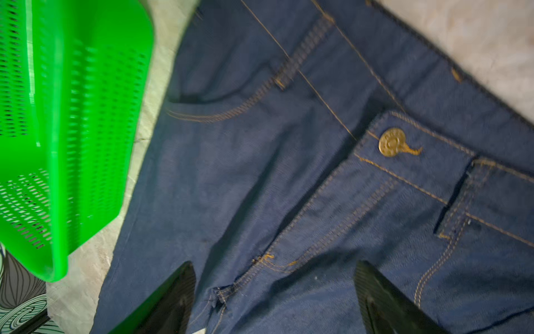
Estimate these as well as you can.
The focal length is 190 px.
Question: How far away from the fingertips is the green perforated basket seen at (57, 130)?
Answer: 18.9 cm

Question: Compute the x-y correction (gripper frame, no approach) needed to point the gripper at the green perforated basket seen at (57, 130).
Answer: Left: 16.5 cm, then up: 4.4 cm

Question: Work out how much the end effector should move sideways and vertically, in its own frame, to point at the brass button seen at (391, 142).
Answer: Right: 9.7 cm, then up: 3.4 cm

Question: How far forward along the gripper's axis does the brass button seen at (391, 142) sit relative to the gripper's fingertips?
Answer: 8.1 cm

